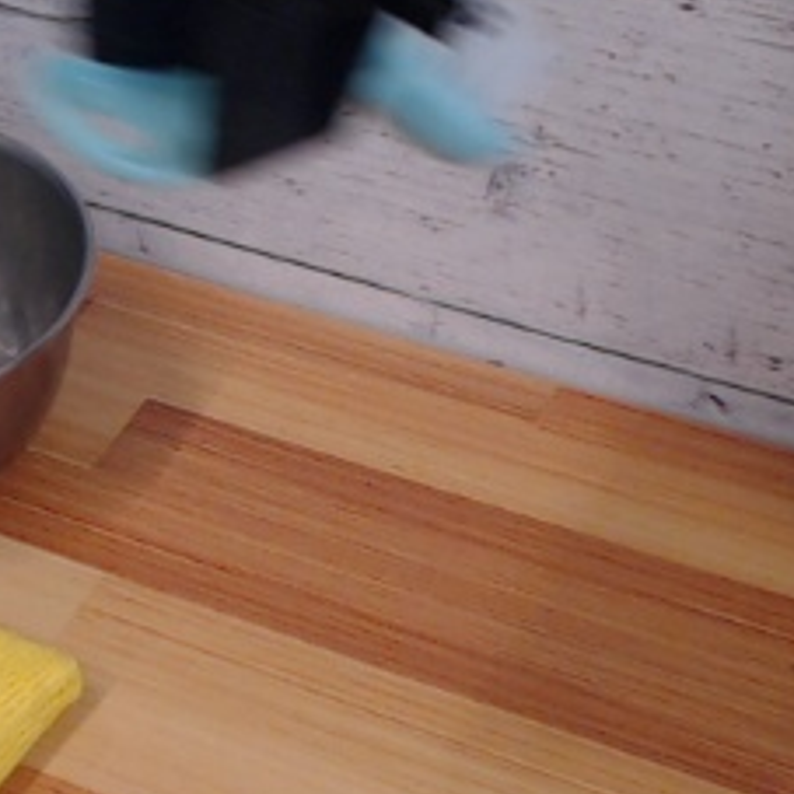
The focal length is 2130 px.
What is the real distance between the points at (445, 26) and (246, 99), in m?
0.038
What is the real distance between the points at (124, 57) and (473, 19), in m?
0.072
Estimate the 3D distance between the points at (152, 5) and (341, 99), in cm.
3.6
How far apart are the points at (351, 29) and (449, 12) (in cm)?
4.0
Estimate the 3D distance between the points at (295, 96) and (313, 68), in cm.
0.5
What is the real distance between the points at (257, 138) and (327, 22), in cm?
2.1
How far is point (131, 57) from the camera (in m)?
0.354
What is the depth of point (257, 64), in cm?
32.0
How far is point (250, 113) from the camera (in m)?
0.327
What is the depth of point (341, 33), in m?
0.336
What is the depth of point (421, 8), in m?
0.299
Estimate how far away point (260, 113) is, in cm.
32.7
